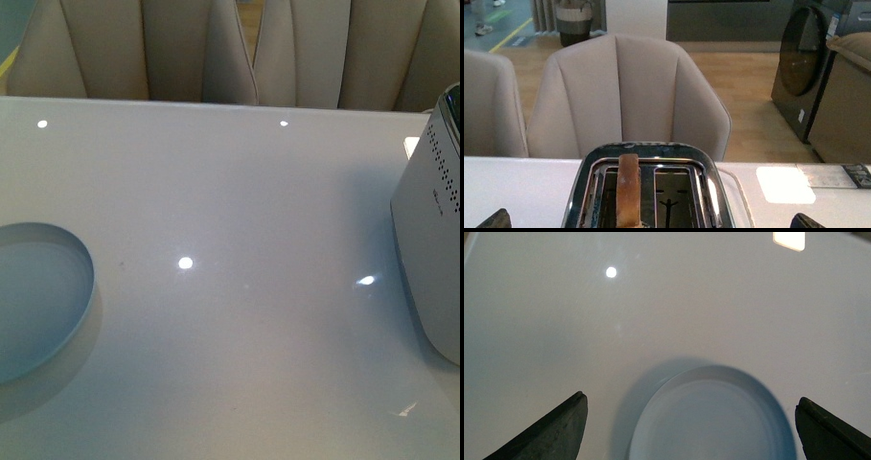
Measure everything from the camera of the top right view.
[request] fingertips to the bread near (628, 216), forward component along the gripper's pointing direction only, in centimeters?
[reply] 13.2 cm
